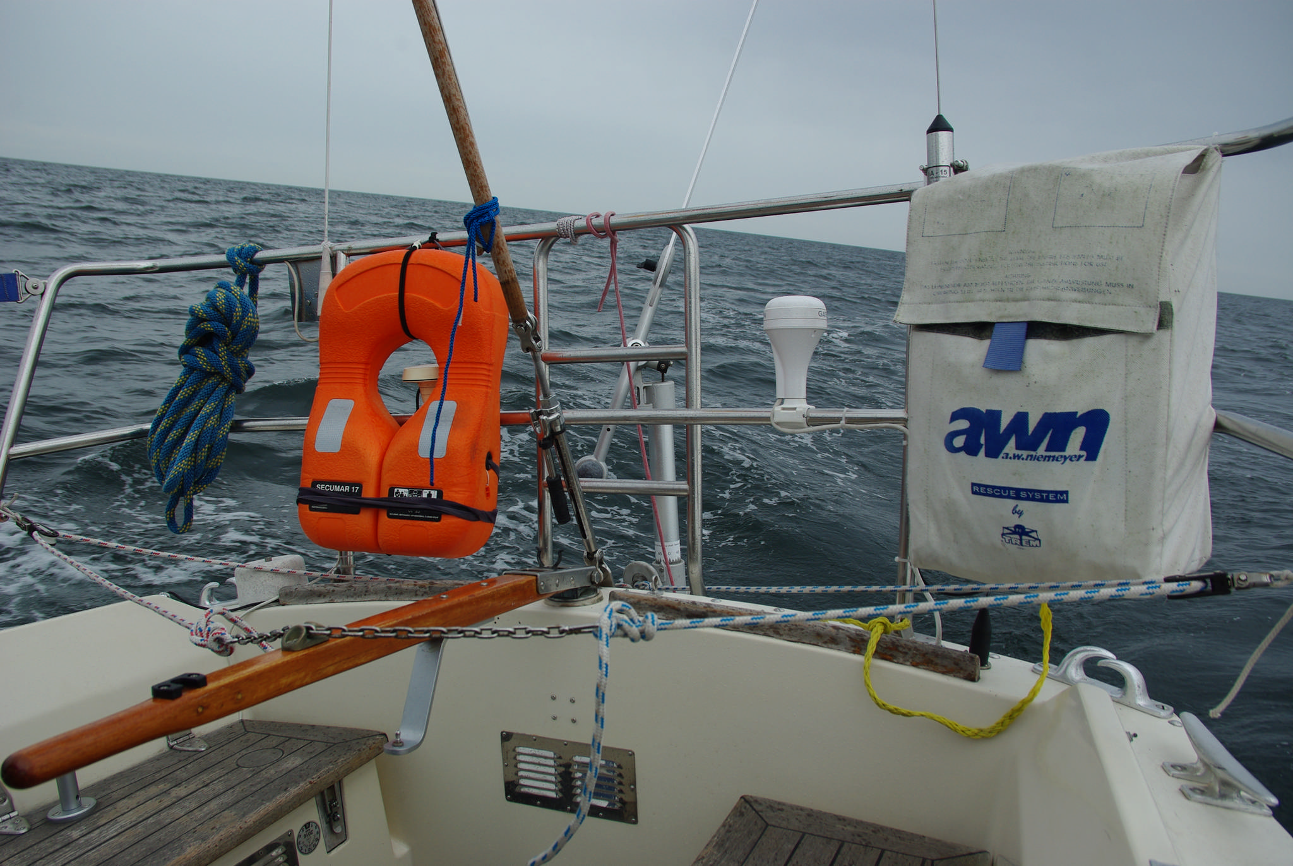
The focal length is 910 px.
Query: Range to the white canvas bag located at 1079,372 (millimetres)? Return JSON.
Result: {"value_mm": 1098}
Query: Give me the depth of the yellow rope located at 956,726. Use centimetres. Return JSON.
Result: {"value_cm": 124.2}
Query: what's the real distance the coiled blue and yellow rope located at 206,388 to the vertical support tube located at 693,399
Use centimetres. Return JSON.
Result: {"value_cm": 86.4}
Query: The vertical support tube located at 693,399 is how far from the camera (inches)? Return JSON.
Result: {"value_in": 62.2}
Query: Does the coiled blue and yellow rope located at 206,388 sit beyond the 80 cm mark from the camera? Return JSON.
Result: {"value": true}
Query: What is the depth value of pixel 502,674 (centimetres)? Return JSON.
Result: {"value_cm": 150.3}
